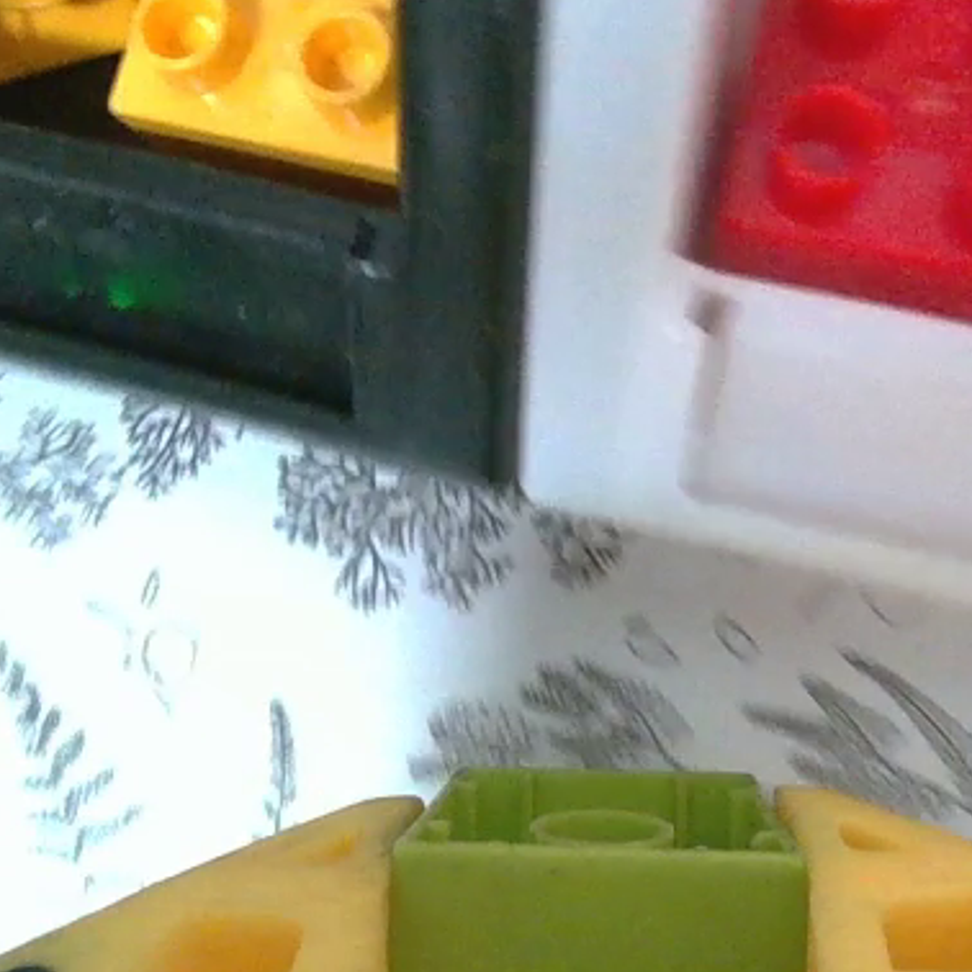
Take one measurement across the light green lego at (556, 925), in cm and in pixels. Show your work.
True size ≈ 2.9 cm
Edge pixels: (389, 925), (806, 925)
Apparent size = 806 − 389 = 417 px
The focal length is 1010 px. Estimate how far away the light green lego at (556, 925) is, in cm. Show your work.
Depth = focal length × true size ÷ apparent size = 1010 × 2.9 ÷ 417 = 7.0 cm
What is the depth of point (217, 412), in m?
0.102
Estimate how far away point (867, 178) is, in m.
0.085
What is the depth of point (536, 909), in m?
0.069
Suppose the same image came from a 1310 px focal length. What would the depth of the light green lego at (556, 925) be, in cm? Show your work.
Depth = focal length × true size ÷ apparent size = 1310 × 2.9 ÷ 417 = 9.1 cm
